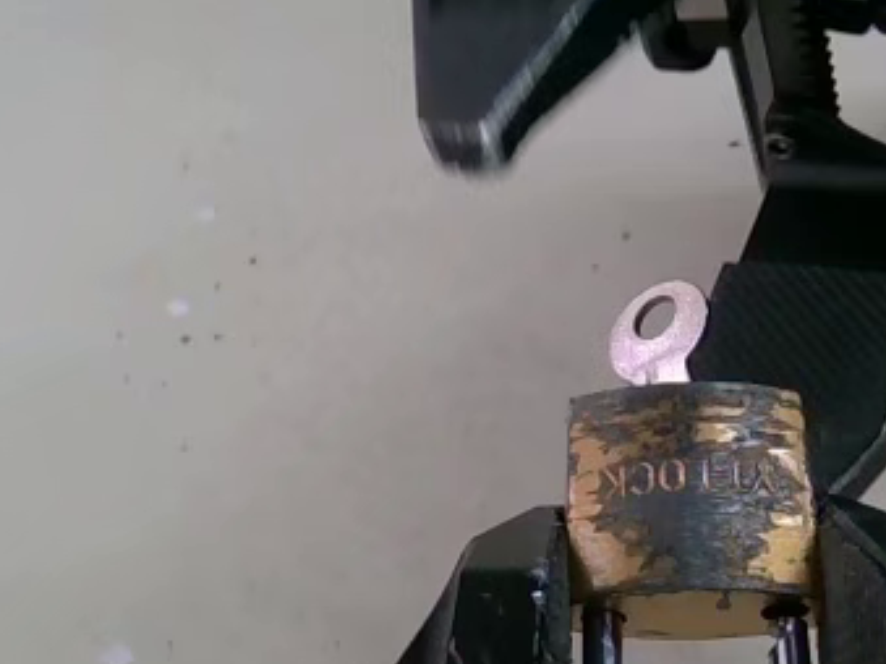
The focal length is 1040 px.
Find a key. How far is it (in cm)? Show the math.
Position in the image: (657, 330)
Edge pixels: (610, 332), (701, 332)
Apparent size = 701 − 610 = 91 px
True size ≈ 1.0 cm
Depth = focal length × true size ÷ apparent size = 1040 × 1.0 ÷ 91 = 11.4 cm
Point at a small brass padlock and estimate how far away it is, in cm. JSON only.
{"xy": [693, 518], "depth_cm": 9.3}
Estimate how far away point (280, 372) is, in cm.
22.0
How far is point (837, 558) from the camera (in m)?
0.090
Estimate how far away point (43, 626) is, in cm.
17.8
